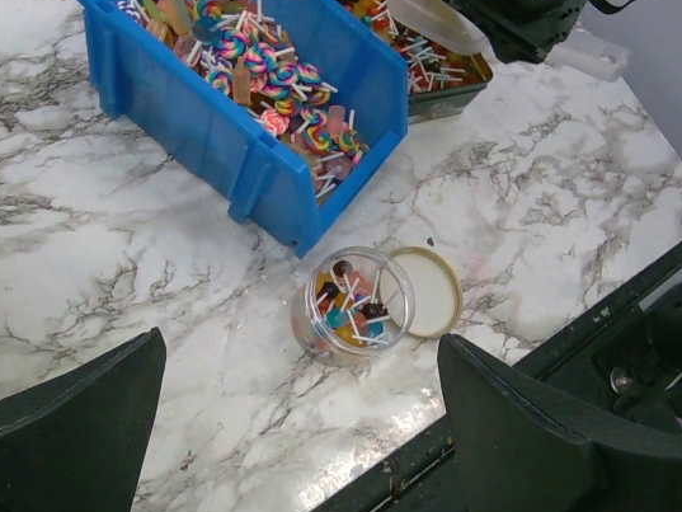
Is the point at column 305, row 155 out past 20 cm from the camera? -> Yes
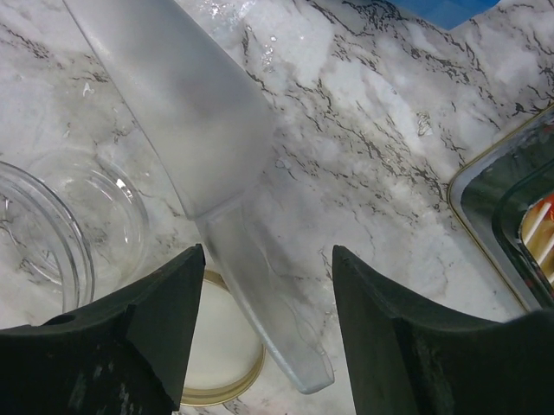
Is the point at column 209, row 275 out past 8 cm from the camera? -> Yes
